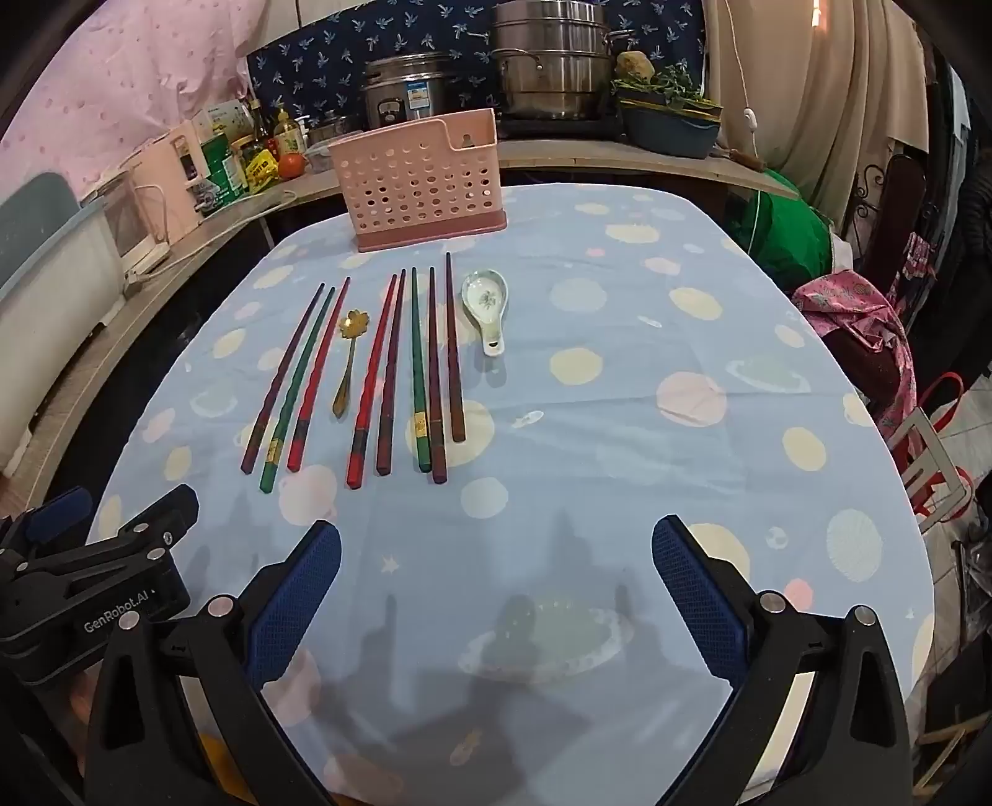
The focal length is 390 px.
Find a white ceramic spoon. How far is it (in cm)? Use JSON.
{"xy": [487, 304], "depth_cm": 29.8}
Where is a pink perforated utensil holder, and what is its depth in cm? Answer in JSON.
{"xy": [421, 185], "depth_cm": 35.9}
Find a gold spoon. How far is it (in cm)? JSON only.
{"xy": [348, 359], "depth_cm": 28.2}
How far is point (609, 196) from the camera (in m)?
0.47
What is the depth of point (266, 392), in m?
0.27
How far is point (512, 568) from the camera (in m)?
0.17
